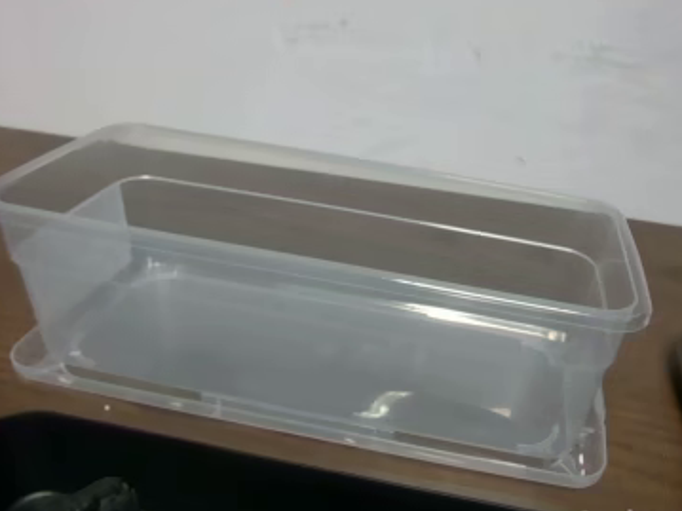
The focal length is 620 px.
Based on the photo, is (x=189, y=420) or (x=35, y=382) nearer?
(x=189, y=420)

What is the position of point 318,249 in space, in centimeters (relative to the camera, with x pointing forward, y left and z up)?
(41.3, 1.4, 0.3)

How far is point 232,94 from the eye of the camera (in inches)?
24.29

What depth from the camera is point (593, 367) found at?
10.59 inches

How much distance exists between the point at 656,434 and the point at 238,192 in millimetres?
293

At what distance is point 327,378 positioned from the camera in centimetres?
31.9

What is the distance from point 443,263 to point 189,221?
6.69 inches

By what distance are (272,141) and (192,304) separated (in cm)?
34.2

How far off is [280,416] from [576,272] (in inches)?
7.66

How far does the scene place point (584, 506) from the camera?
28.4 centimetres

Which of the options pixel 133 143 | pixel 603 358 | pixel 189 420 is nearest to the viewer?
pixel 603 358

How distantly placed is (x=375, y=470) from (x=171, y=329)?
0.127 meters

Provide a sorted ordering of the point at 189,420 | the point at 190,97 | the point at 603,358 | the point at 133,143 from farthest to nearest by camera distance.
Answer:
1. the point at 190,97
2. the point at 133,143
3. the point at 189,420
4. the point at 603,358

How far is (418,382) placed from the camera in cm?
30.4

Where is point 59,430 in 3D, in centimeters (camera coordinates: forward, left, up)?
(27.6, 11.8, -7.5)

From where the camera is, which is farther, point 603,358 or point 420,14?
point 420,14

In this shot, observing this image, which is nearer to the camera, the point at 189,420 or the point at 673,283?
the point at 189,420

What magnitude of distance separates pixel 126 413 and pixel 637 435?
0.918ft

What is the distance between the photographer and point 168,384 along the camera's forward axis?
1.137ft

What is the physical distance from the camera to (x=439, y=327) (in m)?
0.282

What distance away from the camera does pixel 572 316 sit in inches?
9.91

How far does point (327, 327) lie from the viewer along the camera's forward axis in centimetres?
30.1

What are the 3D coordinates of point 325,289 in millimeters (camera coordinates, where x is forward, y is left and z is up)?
(281, 6, -16)
